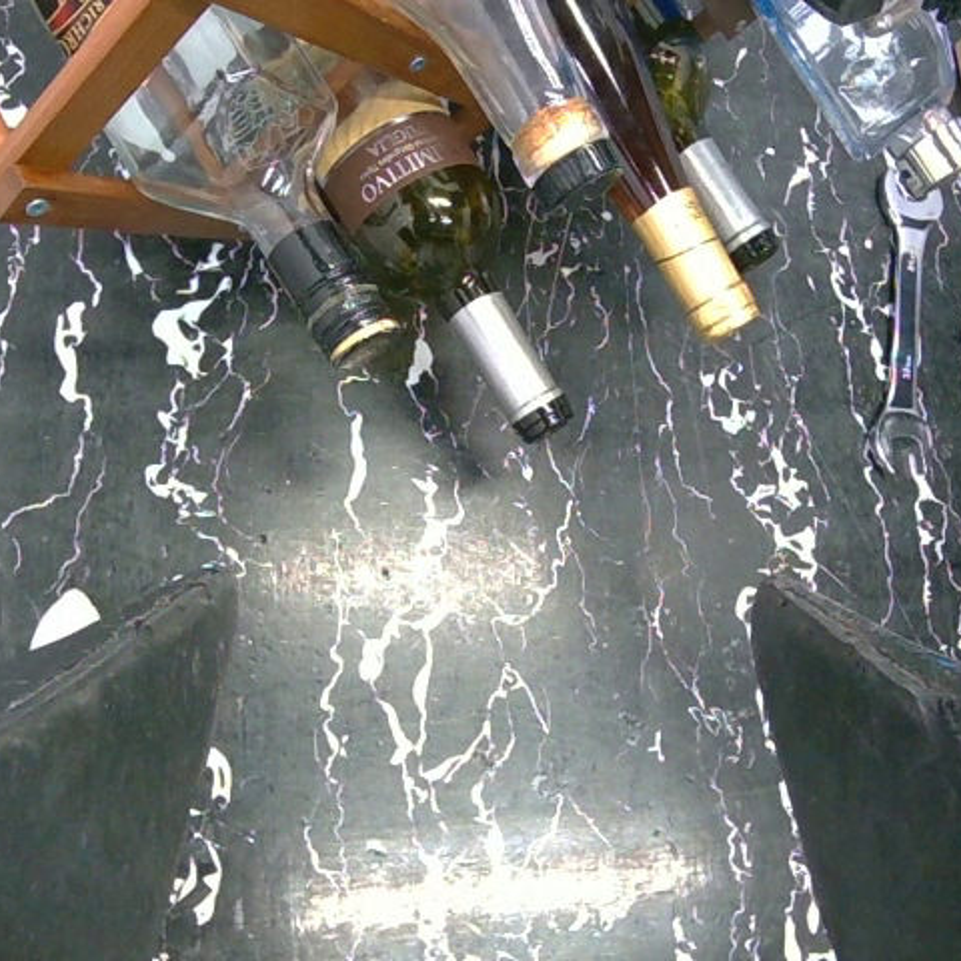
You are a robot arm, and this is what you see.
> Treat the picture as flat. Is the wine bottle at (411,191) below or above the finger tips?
The wine bottle at (411,191) appears above the finger tips in the picture.
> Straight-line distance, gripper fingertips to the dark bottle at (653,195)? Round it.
I'd put it at 10 inches.
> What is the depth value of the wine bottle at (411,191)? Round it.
Close to 15 inches.
